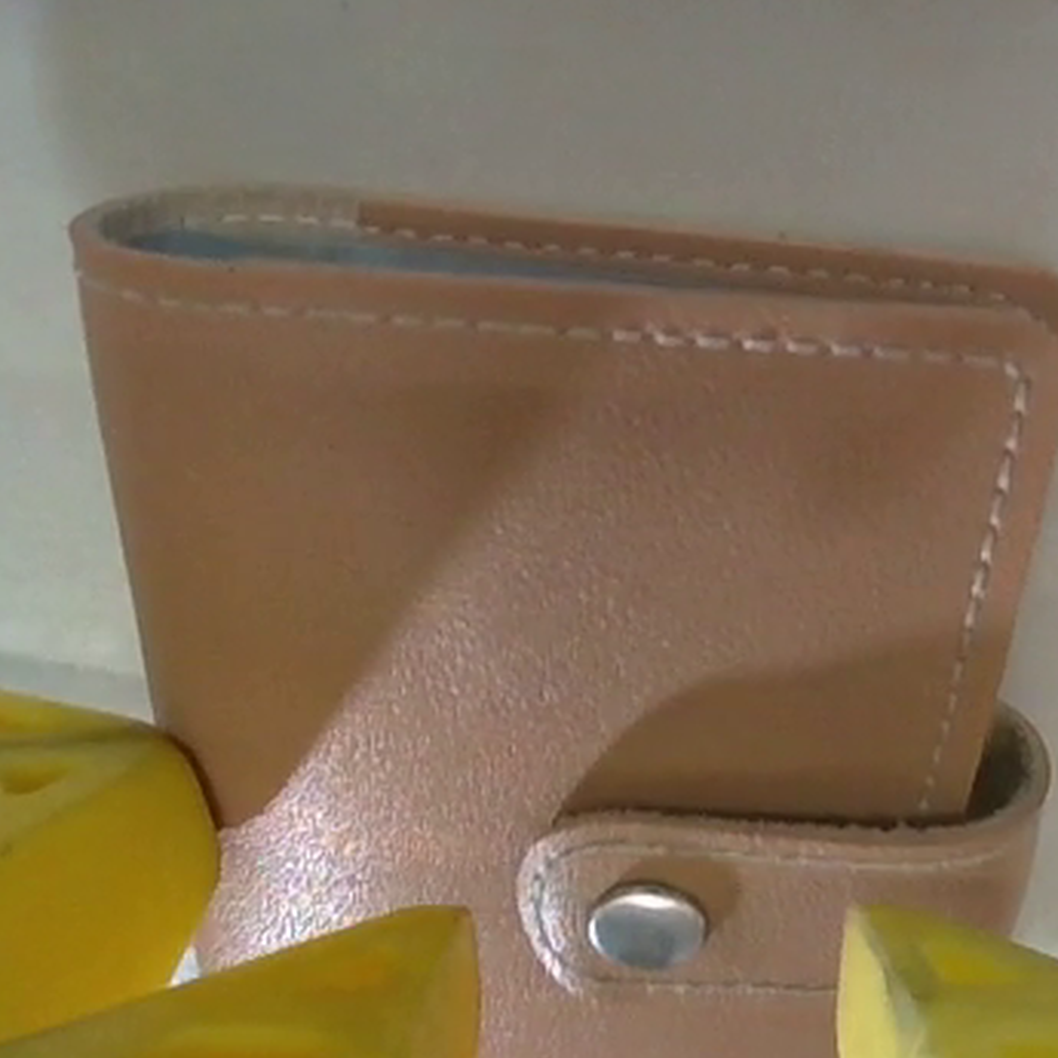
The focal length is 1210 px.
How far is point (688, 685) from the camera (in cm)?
9.5
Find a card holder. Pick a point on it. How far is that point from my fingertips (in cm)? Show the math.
Where the fingertips would meet: pixel (661, 967), depth: about 9.4 cm
Card holder: pixel (578, 565), depth: about 9.0 cm
Ahead = object depth - fingertip depth = 9.0 - 9.4 = -0.4 cm
Right of the fingertips: about -0.6 cm
Down from the fingertips: about -3.1 cm
Total distance = sqrt(ahead^2 + right^2 + down^2) = sqrt((-0.4)^2 + (-0.6)^2 + (-3.1)^2) = 3.2 cm
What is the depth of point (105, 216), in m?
0.094
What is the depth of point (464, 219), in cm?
9.9
